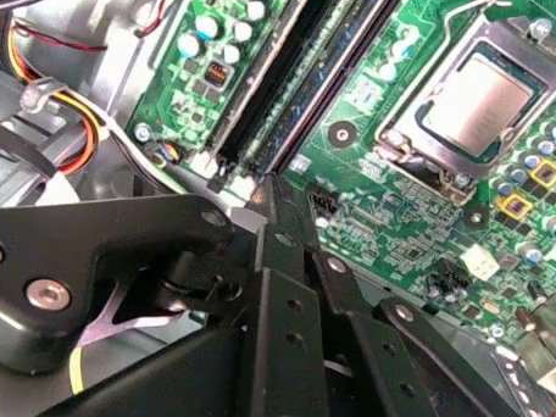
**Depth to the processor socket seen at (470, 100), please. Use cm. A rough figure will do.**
About 20 centimeters from the camera.

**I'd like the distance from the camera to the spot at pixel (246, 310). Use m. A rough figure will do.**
Roughly 0.10 meters from the viewpoint.

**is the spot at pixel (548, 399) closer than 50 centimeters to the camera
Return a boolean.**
true

